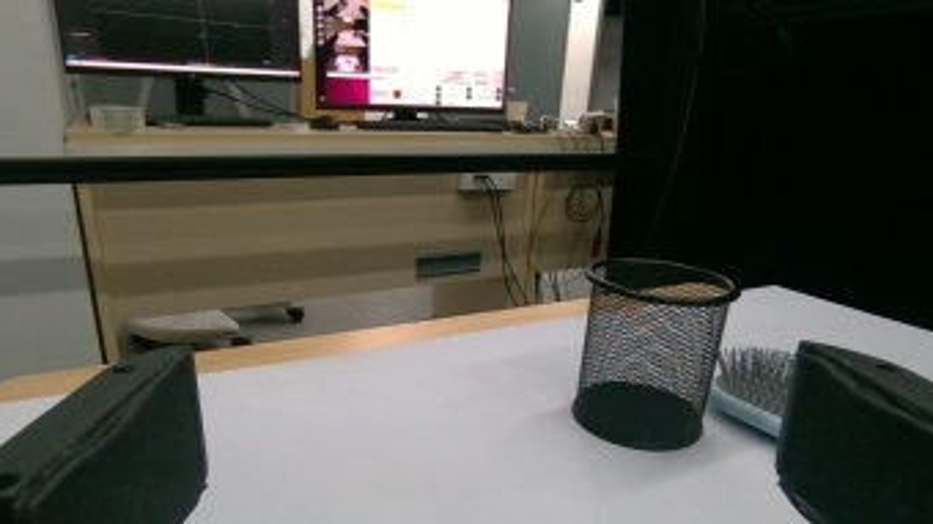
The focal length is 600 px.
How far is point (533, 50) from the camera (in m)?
5.044
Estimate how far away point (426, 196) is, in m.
1.611
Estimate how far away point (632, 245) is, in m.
1.620
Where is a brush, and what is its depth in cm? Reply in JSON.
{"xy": [753, 368], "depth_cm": 41.2}
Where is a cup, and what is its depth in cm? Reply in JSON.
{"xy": [662, 300], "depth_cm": 32.5}
